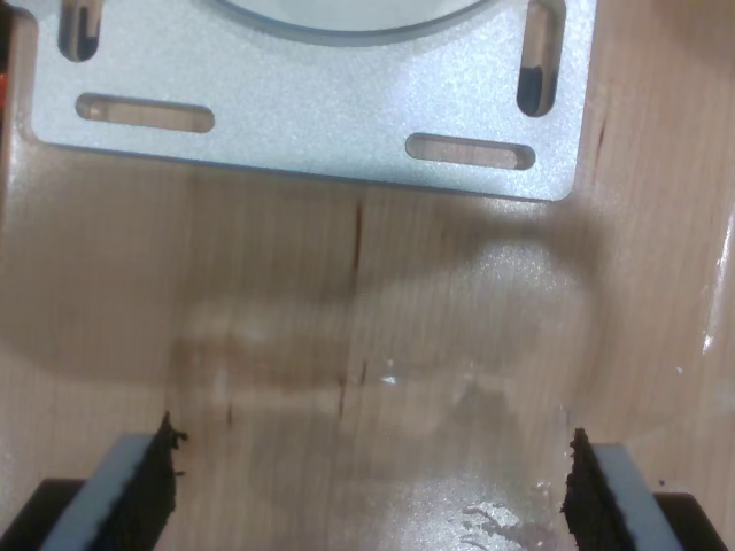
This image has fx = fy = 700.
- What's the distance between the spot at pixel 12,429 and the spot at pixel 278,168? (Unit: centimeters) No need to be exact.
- 9 centimeters
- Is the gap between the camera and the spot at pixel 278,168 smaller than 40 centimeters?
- yes
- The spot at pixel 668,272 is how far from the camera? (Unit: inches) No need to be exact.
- 7 inches
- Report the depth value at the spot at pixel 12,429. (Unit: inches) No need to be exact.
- 7 inches
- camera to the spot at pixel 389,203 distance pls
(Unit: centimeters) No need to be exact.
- 17 centimeters
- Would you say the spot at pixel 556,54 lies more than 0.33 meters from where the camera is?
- no
